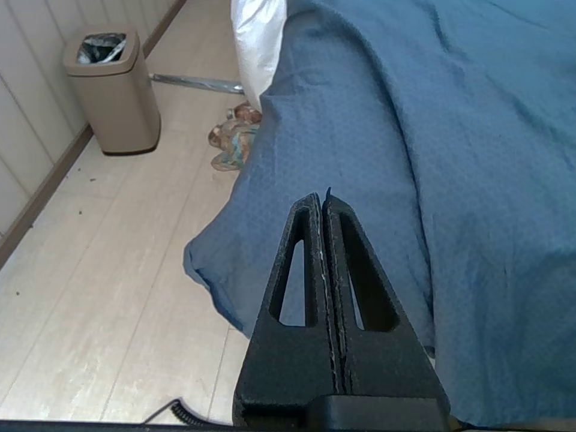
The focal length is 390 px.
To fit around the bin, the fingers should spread 203 millimeters.
